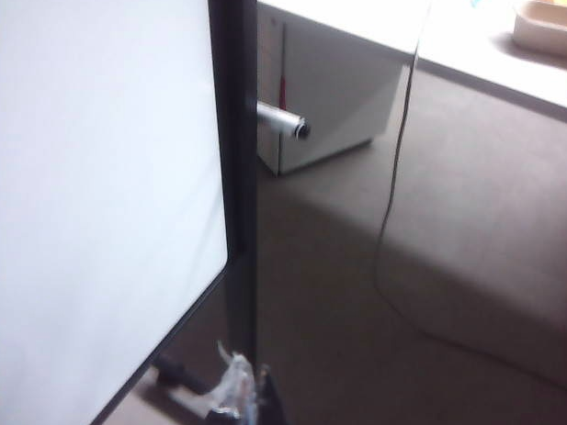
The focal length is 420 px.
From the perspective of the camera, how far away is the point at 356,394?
97.0 cm

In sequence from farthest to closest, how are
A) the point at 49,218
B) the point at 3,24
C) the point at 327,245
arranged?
the point at 327,245
the point at 49,218
the point at 3,24

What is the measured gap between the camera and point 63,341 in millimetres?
272

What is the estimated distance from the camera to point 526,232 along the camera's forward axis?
133.4 centimetres

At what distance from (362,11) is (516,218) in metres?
0.933

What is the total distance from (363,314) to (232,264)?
0.743 metres

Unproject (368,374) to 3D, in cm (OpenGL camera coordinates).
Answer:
(20.4, -39.3, -100.3)

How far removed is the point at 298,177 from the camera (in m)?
1.476

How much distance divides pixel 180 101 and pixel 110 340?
183mm

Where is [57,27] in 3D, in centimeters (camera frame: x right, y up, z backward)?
(-10.1, 8.3, -19.1)

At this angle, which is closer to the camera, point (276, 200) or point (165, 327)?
point (165, 327)

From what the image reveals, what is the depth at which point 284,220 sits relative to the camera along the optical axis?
4.375 feet

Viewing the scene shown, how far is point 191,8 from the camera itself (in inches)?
10.20

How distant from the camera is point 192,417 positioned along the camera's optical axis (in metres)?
0.903

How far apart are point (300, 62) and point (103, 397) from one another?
1040mm

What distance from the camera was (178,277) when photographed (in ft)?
1.213

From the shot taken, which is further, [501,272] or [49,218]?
[501,272]

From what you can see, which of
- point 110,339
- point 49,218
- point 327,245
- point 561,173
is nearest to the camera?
point 49,218

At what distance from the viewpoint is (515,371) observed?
1.019 meters

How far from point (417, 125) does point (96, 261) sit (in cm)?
165.8

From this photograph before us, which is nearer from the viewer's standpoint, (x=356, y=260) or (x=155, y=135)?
(x=155, y=135)

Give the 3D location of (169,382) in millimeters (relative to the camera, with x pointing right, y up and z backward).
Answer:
(-257, -384, -949)

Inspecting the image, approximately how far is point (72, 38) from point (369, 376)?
3.218 ft
